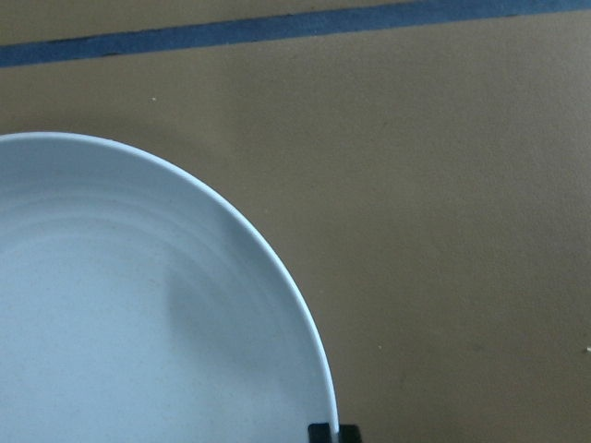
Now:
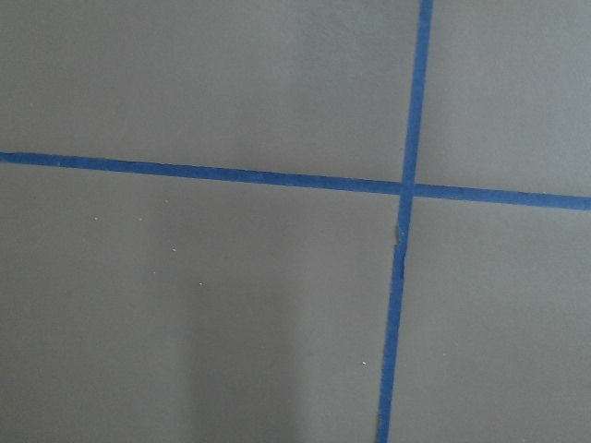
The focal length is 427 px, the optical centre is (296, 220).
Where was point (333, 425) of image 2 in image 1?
out of view
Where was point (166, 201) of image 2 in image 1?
[156, 99]
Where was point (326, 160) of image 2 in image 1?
out of view
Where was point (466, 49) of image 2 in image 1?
out of view
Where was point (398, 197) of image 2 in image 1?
out of view
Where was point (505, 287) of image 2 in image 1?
out of view
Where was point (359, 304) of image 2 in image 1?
[559, 233]
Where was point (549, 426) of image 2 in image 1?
out of view
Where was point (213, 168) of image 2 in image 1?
[234, 22]
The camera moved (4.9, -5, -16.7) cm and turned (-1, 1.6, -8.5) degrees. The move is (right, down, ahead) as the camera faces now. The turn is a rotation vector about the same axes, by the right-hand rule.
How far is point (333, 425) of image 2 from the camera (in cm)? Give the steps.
In image 1: out of view, so can't triangulate
Depth by eye ~ 34.4 cm
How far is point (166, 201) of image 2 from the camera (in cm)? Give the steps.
In image 1: (156, 99)
Lens distortion: small
Corrected for the turn = (156, 99) rotated by (1, -1.6, 8.5) degrees = (162, 69)
Shift in y = 69 - 201 = -132 px
Pixels from centre = 69 - 220 = -151 px
Depth = (focal length * move down - pixels from centre * move ahead) / shift = (427 * (-5) - (-151) * (-16.7)) / (-132) = (-2135 - 2521.7) / (-132) = -4656.7 / (-132) = 35.3 cm
